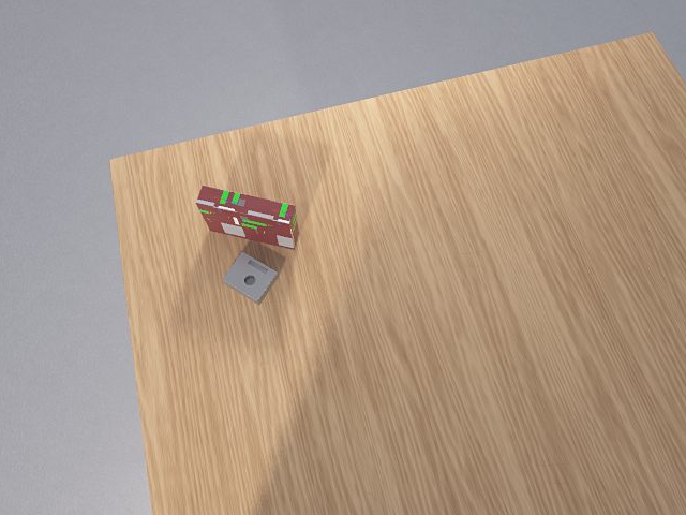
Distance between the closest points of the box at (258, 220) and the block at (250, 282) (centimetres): 3.1 cm
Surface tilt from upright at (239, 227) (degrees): 0°
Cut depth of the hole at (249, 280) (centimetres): 1.4 cm
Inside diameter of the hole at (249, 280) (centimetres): 1.8 cm
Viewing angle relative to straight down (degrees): 21°
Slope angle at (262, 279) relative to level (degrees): 1°
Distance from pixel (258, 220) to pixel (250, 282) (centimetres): 11.3 cm
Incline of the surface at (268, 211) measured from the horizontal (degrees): 1°
